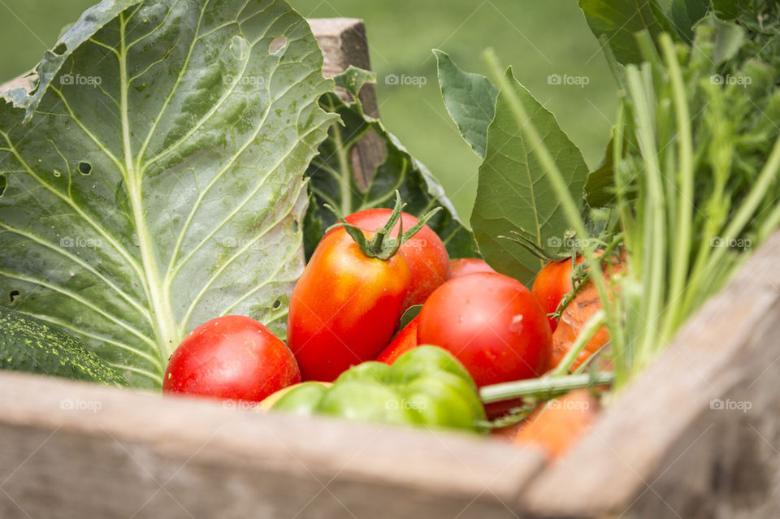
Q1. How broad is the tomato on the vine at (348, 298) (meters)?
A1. Best guess: 0.051 meters.

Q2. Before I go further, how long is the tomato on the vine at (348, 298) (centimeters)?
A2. Around 9.9 centimeters, longest side.

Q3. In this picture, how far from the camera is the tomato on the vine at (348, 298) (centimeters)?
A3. 52.4 centimeters from the camera.

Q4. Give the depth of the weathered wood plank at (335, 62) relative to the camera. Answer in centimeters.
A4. It's about 76.3 centimeters away.

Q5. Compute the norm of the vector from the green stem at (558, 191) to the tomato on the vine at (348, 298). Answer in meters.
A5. It comes to 0.159 meters.

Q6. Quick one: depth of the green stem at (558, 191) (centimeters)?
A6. It's roughly 39.3 centimeters from the lens.

